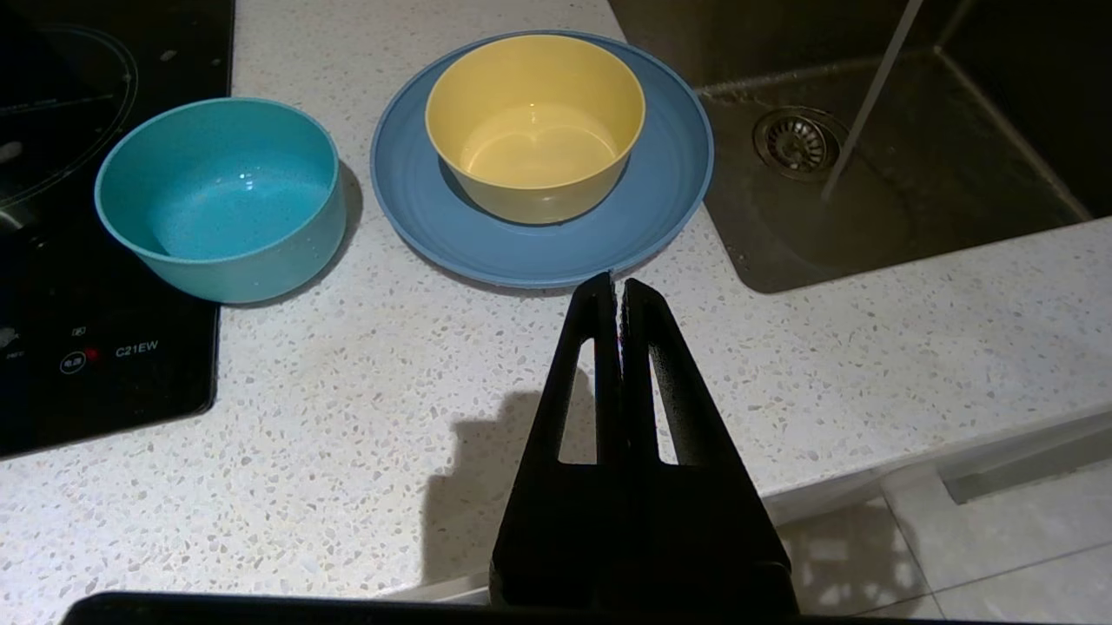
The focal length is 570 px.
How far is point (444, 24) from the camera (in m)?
0.446
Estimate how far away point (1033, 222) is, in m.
0.580
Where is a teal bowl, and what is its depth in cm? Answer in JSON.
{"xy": [218, 192], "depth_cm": 34.5}
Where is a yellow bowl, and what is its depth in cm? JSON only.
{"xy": [534, 111], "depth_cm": 37.9}
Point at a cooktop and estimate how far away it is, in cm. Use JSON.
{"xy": [109, 59], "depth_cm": 41.8}
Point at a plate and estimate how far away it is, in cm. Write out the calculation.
Pixel: (507, 254)
Edges: (371, 159), (712, 159)
Span in pixels = 712 - 371 = 341 px
Real span ≈ 20.1 cm
Depth = focal length · real span / span in pixels = 570 · 20.1 / 341 = 33.6 cm
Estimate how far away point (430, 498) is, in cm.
27.2
